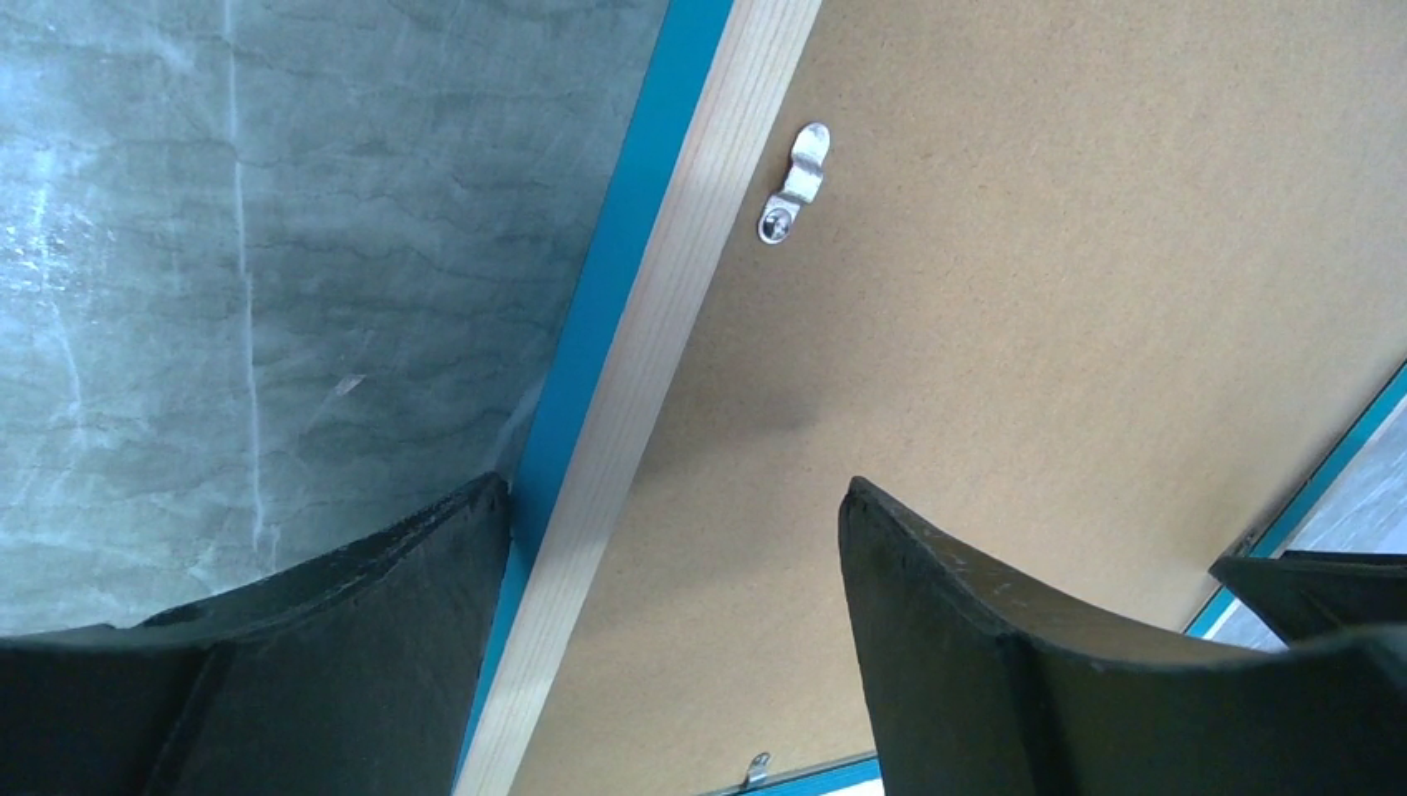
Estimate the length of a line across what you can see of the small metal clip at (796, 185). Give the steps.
Actual size ~ 2.4 cm
Edge pixels: (769, 244), (825, 126)
Size in the image = sqrt((825 - 769)**2 + (244 - 126)**2) = 131 px
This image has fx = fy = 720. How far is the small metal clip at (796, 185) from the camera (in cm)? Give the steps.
Depth = focal length * actual size / size in the image = 720 * 2.4 / 131 = 13.2 cm
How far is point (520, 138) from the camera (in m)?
0.118
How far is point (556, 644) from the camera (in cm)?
16.3
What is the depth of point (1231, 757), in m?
0.043
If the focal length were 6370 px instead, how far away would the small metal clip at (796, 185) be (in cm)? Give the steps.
Depth = focal length * actual size / size in the image = 6370 * 2.4 / 131 = 116.7 cm
